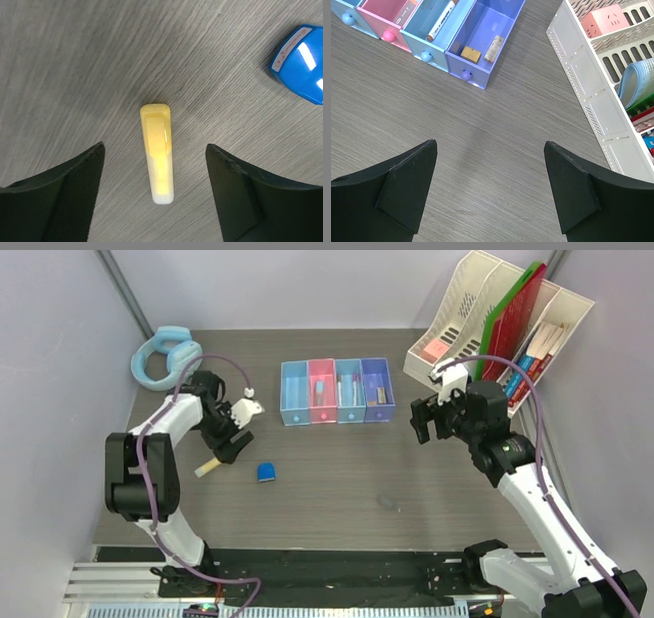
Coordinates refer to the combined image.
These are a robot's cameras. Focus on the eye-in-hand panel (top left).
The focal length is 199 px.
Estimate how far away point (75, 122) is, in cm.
17.1
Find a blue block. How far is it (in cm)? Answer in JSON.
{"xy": [300, 63], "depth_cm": 12.3}
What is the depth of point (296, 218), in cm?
5.8
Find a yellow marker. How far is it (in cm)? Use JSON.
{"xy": [158, 151], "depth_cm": 16.8}
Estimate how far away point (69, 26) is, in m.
0.13
